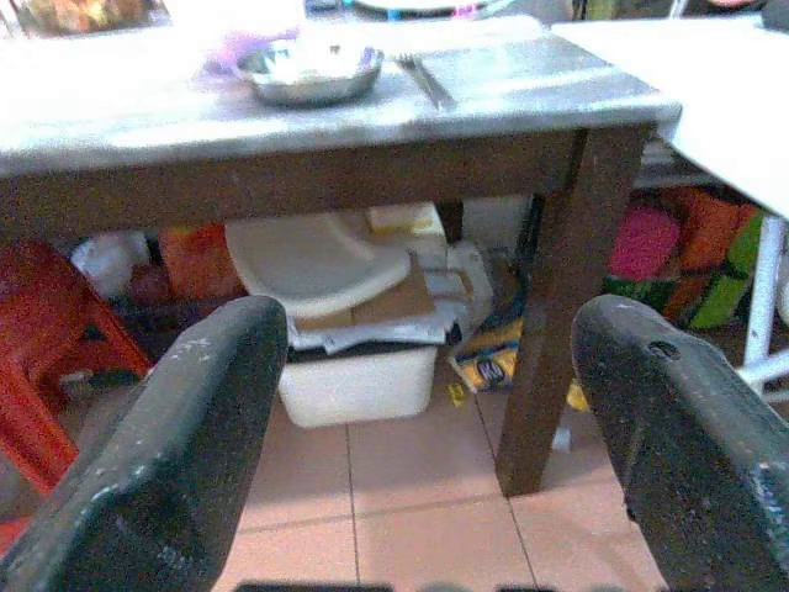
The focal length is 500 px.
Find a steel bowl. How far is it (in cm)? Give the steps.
Location: (335, 83)
Endpoints: (237, 72), (379, 72)
Apparent size = 379 - 237 = 142 px
Actual size ≈ 12.1 cm
Distance = focal length × actual size / apparent size = 500 × 12.1 / 142 = 42.6 cm
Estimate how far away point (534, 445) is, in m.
0.810
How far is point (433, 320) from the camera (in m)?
0.891
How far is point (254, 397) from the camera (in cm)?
8.4
